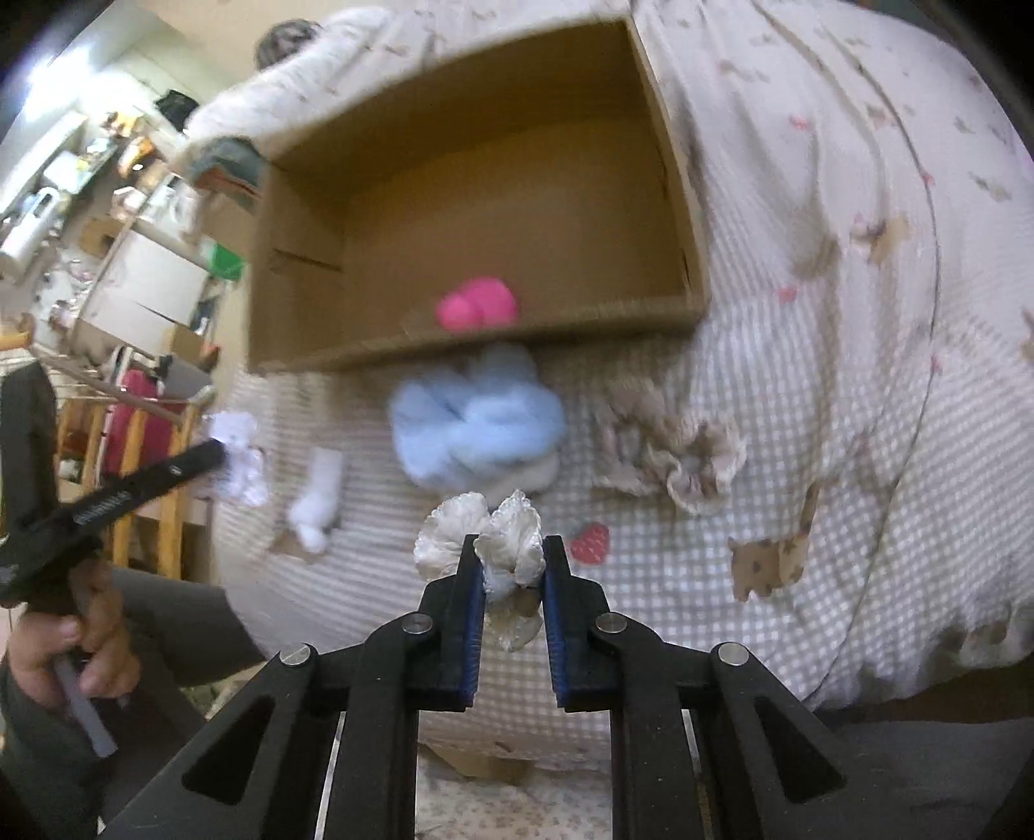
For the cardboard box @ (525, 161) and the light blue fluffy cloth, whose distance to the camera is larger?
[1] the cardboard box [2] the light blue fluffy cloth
1
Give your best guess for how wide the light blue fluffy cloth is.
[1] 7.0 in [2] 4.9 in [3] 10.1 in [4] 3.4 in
4
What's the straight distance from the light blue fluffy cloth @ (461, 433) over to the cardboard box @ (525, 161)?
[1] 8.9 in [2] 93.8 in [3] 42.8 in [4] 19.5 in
1
